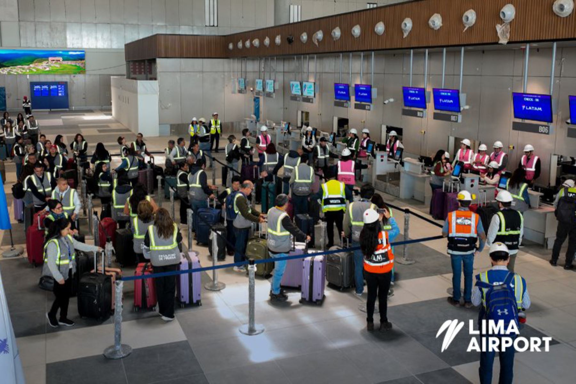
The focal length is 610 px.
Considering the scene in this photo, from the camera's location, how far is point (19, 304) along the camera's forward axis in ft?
29.4

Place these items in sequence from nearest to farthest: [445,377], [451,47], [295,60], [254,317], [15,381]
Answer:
[15,381]
[445,377]
[254,317]
[451,47]
[295,60]

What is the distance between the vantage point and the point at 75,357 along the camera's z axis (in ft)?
23.9

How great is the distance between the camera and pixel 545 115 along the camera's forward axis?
1262 cm

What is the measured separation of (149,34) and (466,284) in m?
41.2

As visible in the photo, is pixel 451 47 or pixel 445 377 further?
pixel 451 47

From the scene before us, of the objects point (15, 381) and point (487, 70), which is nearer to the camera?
point (15, 381)

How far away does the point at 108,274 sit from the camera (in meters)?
8.69

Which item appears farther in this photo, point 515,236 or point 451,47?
point 451,47

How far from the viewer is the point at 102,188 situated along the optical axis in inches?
542

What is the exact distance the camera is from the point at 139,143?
18422mm

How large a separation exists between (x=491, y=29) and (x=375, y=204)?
6.03m

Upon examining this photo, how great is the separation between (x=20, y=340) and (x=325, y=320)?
13.1 feet

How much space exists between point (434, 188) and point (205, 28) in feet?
112

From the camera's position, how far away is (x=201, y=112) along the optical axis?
3300 cm

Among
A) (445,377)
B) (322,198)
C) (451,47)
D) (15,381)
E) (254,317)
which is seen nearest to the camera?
(15,381)

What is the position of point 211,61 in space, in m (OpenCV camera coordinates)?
(-4.11, -7.03, 32.72)

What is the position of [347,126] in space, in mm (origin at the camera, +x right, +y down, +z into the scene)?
(2325, -2590, 23953)

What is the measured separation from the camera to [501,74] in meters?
15.9

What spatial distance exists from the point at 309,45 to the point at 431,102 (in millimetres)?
5470

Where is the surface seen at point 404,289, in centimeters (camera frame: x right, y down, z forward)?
(184, 155, 966)

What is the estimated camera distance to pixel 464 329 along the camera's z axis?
8102 millimetres

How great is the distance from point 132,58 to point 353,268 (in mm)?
34434
